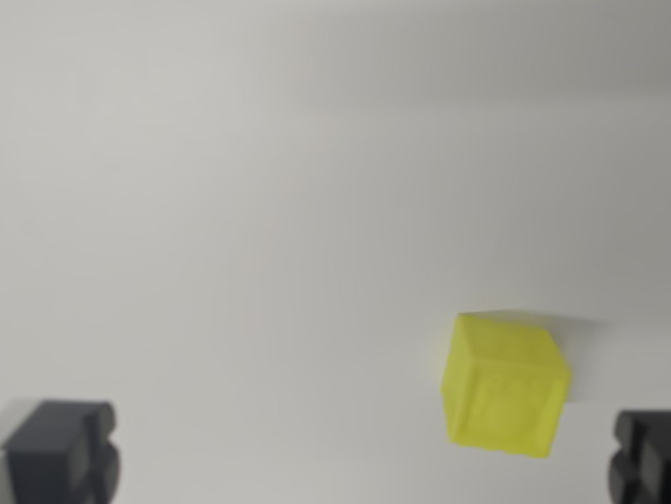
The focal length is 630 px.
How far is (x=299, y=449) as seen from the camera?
0.41 m

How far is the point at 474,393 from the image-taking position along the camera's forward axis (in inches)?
13.11

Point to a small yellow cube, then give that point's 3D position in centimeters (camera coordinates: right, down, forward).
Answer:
[506, 384], at (9.1, 7.0, 33.0)

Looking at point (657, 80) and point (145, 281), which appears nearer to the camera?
point (657, 80)

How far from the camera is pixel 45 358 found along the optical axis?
1.314 ft

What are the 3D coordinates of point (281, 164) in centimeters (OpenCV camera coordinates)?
(-3.0, -4.9, 35.2)

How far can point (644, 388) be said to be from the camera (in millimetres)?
380

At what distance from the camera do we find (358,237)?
0.36 meters

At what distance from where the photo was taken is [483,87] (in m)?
0.33

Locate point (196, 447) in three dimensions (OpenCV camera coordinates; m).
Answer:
(-0.090, 0.127, 0.416)

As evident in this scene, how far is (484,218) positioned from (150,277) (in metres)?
0.20

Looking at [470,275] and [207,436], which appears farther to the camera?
[207,436]

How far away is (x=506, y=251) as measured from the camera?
0.36m

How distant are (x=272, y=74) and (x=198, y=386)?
0.644ft

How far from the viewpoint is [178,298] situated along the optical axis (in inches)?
15.07

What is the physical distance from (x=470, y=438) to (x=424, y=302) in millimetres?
81

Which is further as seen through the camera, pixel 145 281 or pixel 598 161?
pixel 145 281

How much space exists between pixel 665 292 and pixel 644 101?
0.368 feet
